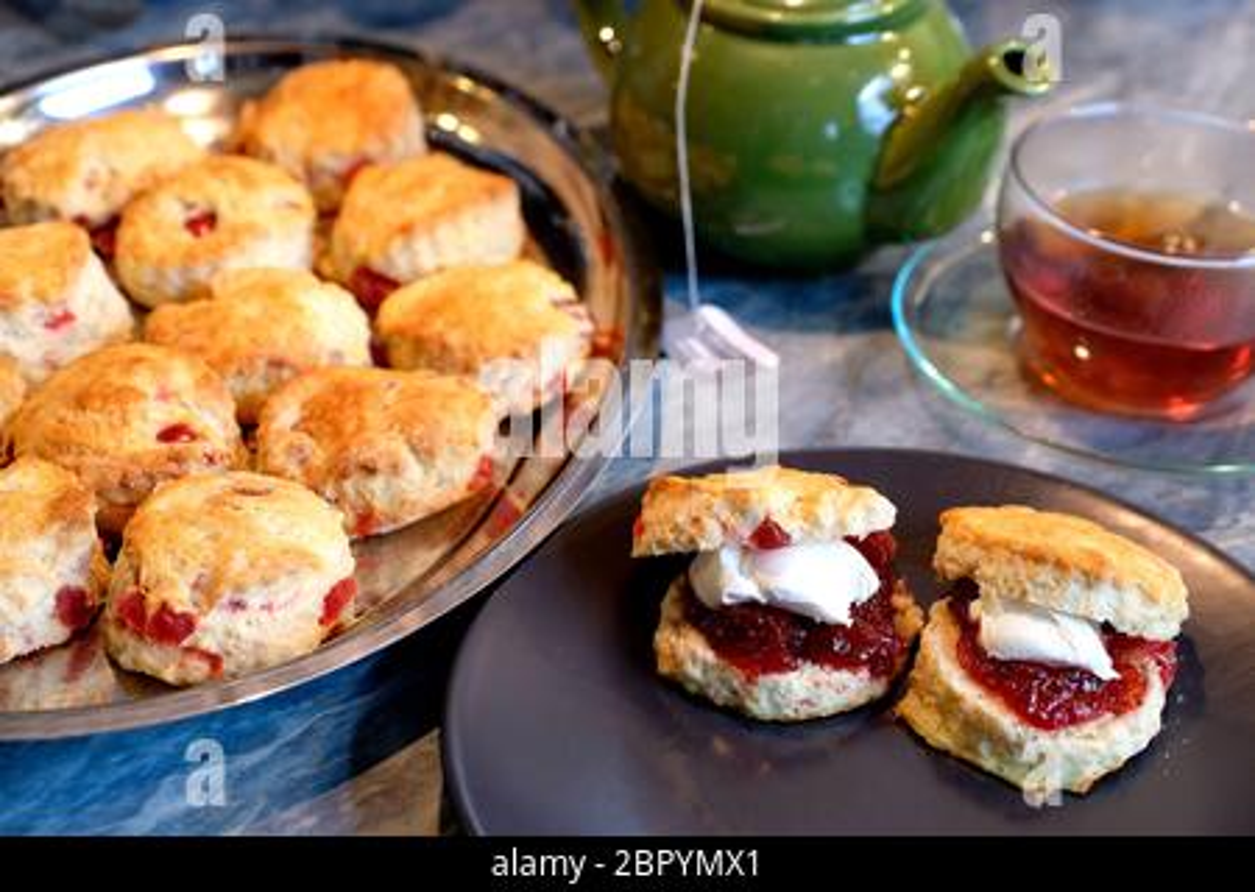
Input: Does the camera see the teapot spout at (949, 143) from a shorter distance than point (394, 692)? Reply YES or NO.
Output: NO
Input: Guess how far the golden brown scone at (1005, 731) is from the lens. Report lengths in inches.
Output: 21.8 in
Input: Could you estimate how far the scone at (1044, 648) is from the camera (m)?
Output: 0.559 m
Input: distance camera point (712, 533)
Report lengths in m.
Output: 0.575 m
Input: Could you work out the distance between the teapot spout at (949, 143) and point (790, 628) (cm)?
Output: 19.3 cm
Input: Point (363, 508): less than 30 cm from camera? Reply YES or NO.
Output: NO
